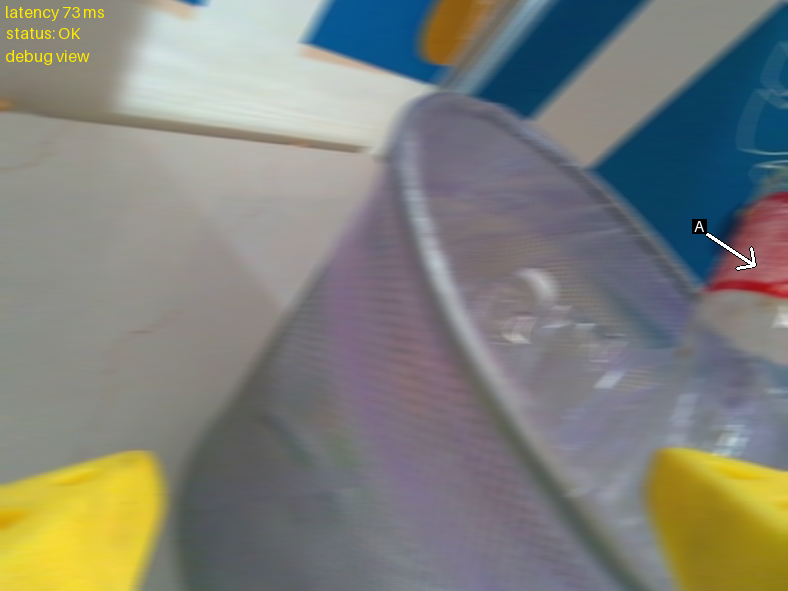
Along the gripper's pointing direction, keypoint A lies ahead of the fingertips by 10.9 cm.
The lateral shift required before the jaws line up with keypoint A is 14.1 cm right.
